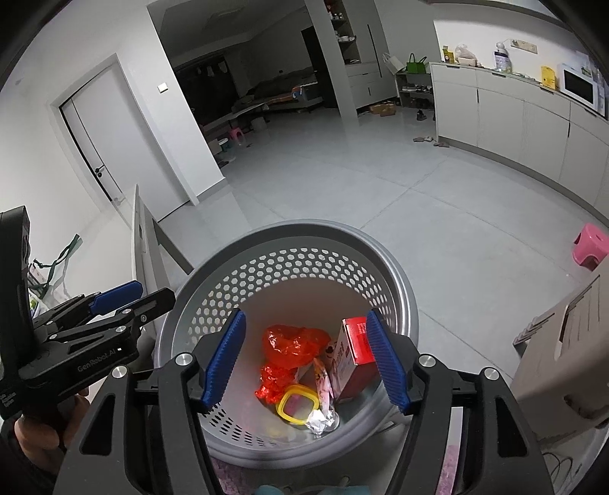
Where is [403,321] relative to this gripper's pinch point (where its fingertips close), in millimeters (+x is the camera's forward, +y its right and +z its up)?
(28, 70, -8)

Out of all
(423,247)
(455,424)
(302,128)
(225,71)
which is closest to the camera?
(455,424)

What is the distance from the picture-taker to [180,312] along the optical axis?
0.820 ft

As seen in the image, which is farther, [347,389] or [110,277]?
[110,277]

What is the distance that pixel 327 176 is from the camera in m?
1.843

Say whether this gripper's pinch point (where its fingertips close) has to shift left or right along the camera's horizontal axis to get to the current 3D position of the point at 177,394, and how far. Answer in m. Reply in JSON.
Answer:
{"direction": "left", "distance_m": 0.041}

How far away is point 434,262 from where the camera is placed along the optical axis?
1017 millimetres

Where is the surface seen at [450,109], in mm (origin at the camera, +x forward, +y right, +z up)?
(1436, 1268, 1320)

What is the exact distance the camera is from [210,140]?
3713 mm

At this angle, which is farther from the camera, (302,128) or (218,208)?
(302,128)

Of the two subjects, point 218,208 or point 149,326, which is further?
point 218,208

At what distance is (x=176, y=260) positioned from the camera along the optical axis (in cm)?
117.6

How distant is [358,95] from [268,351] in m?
3.577

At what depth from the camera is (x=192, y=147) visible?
1.952 meters

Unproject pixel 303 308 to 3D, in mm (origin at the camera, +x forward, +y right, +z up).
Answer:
(354, -3, -75)

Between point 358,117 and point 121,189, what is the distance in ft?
10.629

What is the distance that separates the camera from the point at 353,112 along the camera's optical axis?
9.475 feet

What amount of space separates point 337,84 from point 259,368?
11.801 feet

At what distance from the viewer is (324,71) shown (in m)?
3.060

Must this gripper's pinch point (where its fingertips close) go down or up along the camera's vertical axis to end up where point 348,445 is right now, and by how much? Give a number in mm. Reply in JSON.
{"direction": "down", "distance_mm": 78}

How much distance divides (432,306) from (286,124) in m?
3.857

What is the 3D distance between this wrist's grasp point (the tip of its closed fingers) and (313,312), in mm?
227

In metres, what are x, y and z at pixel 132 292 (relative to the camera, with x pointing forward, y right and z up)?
(0.175, -0.163, -0.030)

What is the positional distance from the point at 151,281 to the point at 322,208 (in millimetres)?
1307

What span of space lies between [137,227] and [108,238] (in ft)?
0.382

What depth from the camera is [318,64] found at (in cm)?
306.6

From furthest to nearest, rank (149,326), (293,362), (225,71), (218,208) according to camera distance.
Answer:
1. (225,71)
2. (218,208)
3. (293,362)
4. (149,326)
